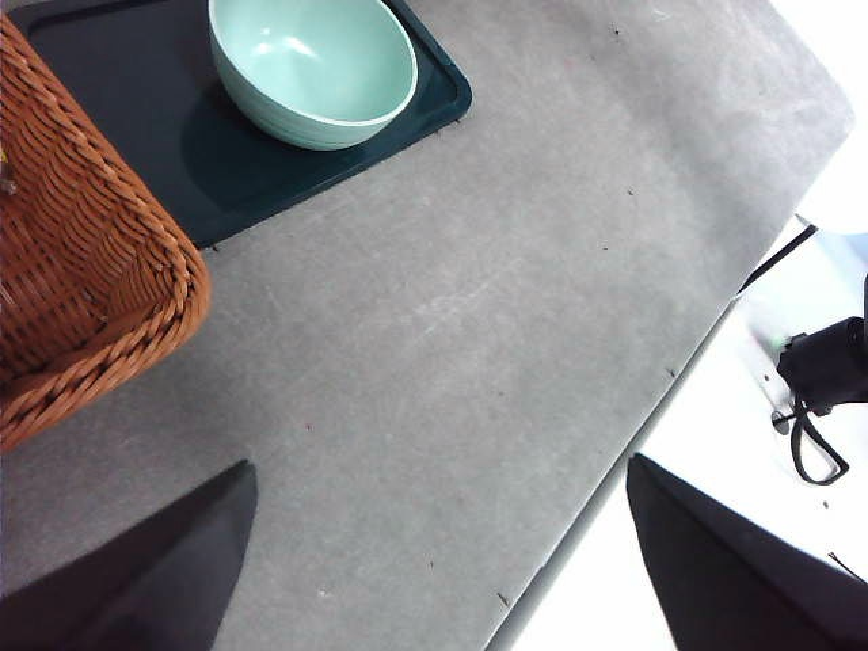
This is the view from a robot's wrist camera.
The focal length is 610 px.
Query: Where is the dark tray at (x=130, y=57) left-right relative to the gripper fingers, and how far (metres)?
Result: 0.181 m left
Query: Where is the bowl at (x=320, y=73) left-right relative to the gripper fingers, and how far (metres)?
Result: 0.084 m left
Query: Where is the brown wicker basket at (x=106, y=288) left-right relative to the gripper fingers, and how far (metres)?
Result: 0.157 m left
Query: Is the gripper going to be short of the bowl even after moving 0.81 m in the direction it points?
Result: No
Query: How far ahead of the fingertips is the brown wicker basket, measured along the gripper's pointing direction (metres)?
Result: 0.169 m
